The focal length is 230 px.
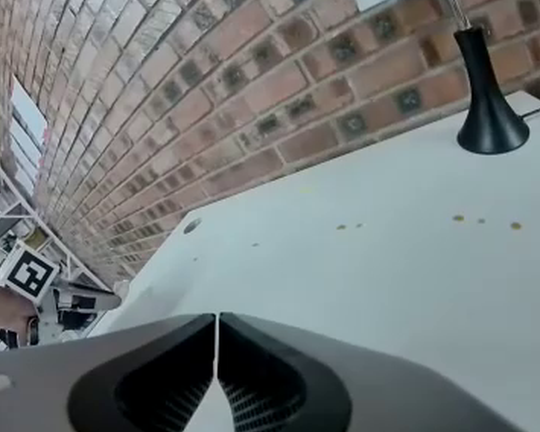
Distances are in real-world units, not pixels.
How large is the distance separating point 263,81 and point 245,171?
0.206 m

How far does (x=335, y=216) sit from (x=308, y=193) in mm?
93

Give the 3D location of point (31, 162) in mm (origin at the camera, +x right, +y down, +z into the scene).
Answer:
(-1377, -312, 868)

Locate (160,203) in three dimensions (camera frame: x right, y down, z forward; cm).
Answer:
(-36.3, -4.2, 70.4)

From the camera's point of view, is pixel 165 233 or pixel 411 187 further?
pixel 165 233

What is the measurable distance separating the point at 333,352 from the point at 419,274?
154 mm

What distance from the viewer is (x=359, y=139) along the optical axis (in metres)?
0.408

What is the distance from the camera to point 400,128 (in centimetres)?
37.2

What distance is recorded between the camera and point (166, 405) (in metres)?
0.067

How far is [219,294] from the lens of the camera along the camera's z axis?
0.303 meters

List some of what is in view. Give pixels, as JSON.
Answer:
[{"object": "lamp", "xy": [489, 123]}]

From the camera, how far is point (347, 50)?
0.317m

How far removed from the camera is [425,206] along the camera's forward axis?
0.789ft

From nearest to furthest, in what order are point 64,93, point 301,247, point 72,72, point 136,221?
point 301,247 → point 72,72 → point 64,93 → point 136,221

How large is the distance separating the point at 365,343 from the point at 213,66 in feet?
1.559

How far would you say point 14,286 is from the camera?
186 millimetres

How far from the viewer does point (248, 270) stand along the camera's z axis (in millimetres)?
315

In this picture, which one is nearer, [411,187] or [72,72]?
[411,187]
